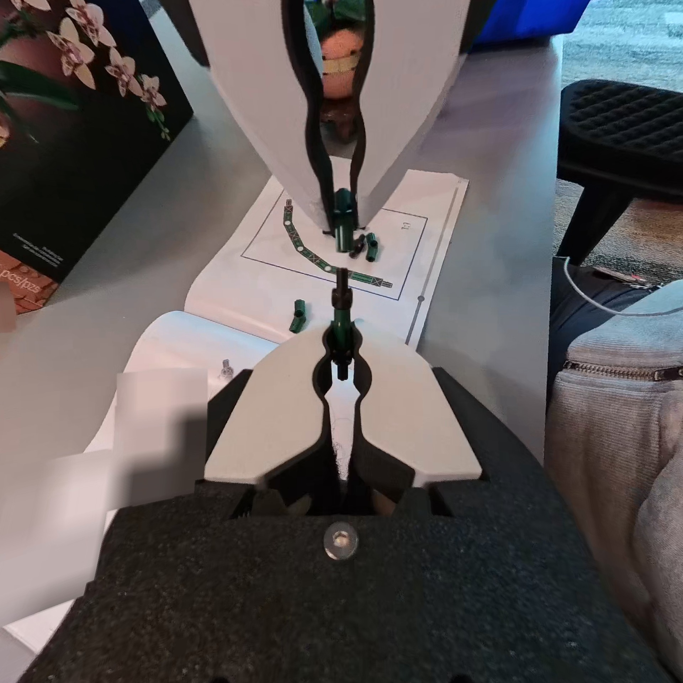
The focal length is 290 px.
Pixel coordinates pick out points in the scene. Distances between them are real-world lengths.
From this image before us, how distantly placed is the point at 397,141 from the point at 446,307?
0.14m

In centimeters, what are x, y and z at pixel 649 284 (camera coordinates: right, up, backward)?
(30.9, 5.7, -28.7)

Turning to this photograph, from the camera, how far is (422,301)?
20.8 cm

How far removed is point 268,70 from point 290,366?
80 millimetres

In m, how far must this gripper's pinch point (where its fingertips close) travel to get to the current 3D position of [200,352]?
0.12

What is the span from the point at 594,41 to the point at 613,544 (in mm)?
2340

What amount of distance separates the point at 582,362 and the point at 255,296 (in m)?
0.25

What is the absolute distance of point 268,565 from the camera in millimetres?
47

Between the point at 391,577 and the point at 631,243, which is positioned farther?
the point at 631,243

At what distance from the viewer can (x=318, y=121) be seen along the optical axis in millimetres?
86

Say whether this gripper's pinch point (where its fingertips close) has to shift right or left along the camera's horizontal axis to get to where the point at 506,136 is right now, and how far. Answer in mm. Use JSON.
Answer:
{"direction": "right", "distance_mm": 153}

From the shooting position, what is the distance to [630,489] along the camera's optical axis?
0.552ft

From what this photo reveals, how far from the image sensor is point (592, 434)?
0.634 feet

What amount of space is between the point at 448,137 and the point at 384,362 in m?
0.28

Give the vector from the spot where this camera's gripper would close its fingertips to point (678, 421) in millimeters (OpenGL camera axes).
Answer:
(178, -51, -7)

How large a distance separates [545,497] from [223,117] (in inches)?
16.50

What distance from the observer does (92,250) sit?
10.14 inches

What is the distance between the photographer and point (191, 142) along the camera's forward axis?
0.31 m

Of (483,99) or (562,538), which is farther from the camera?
(483,99)

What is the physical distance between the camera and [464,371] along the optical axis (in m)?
0.19

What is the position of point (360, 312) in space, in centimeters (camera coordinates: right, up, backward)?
(1.4, 2.1, -20.9)

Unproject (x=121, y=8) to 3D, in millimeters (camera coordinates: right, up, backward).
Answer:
(-179, 271, -233)

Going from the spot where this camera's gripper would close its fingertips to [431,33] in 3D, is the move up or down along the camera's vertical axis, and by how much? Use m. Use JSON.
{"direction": "up", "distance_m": 0.063}

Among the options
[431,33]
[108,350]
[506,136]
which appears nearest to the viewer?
[431,33]

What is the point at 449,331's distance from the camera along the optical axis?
0.20m

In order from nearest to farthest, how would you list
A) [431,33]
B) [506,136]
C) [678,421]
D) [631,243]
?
[431,33]
[678,421]
[506,136]
[631,243]

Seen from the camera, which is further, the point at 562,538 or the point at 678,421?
the point at 678,421
